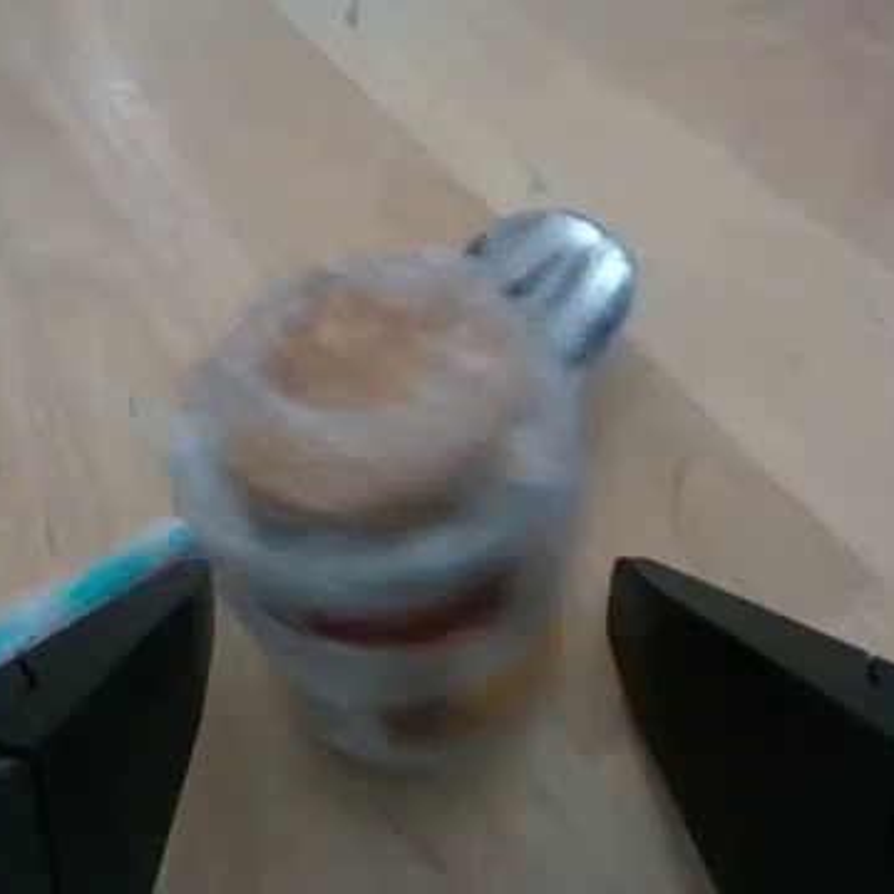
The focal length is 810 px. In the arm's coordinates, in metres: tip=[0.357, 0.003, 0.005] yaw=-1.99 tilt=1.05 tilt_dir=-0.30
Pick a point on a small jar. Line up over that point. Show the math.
Small jar: at (378, 537)
Spot straight below the gripper: (409, 589)
Error right in the image ≈ 0.000 m
Error up in the image ≈ -0.010 m (measured in the arm's xy plane; from this camera angle, the point appears above the landing spot)
Image right, in the arm's axes = (cos(yaw), sin(yaw)) = (cos(-1.99), sin(-1.99)) = (-0.407, -0.913)
Image up, in the arm's axes = (-sin(yaw), cos(yaw)) = (0.913, -0.407)
Move = error right * image right + error up * image up = 0.000 * (-0.407, -0.913) + (-0.010) * (0.913, -0.407) = (-0.009, 0.004) m
New position = tip + move = (0.357, 0.003) + (-0.009, 0.004) = (0.348, 0.007) m
Distance to move = sqrt((-0.009)^2 + 0.004^2) = 0.010 m
Already lined up (within 0.02 m)? 0.010 < 0.02, so yes
